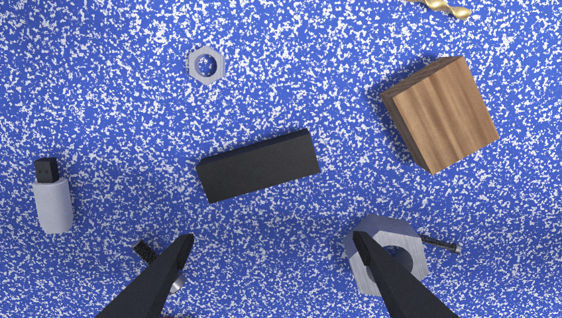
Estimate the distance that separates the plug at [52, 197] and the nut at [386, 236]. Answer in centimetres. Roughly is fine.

17 centimetres.

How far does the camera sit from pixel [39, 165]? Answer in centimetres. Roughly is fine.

17 centimetres.

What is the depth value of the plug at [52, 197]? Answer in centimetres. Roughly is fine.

17 centimetres.

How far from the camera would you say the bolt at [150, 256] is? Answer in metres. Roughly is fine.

0.18 metres.

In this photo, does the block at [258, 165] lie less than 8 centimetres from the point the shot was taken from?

No.

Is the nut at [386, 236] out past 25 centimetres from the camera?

No.

